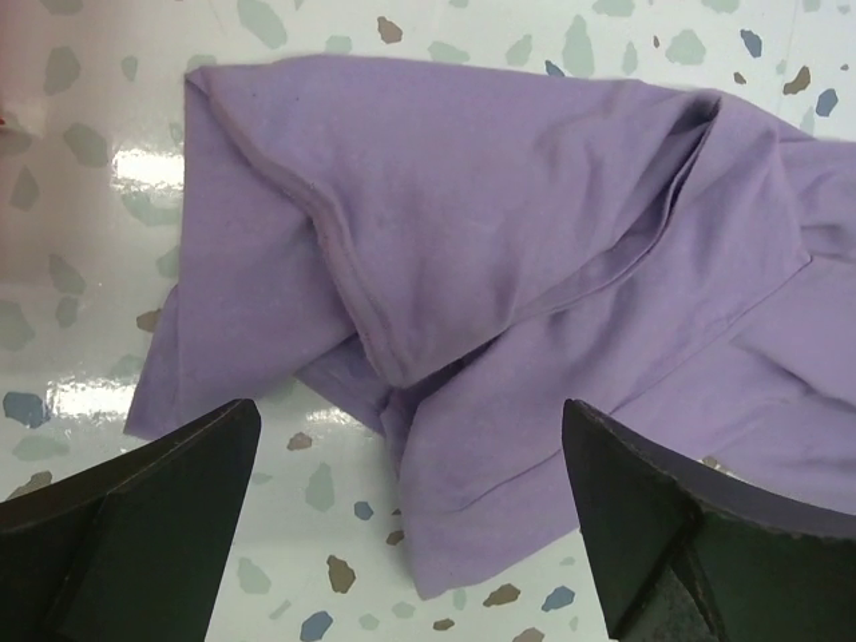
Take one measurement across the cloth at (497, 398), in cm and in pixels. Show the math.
True span: about 21.8 cm
Edges: (481, 580), (526, 74)
Span in the image = sqrt((526 - 481)^2 + (580 - 74)^2) = 508 px
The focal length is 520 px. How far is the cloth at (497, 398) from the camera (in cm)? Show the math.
Distance = focal length * true span / span in the image = 520 * 21.8 / 508 = 22.3 cm
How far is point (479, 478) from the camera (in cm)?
21.1
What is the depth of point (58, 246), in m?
0.182
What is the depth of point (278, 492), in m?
0.216
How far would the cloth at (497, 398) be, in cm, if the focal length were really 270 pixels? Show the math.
Distance = focal length * true span / span in the image = 270 * 21.8 / 508 = 11.6 cm
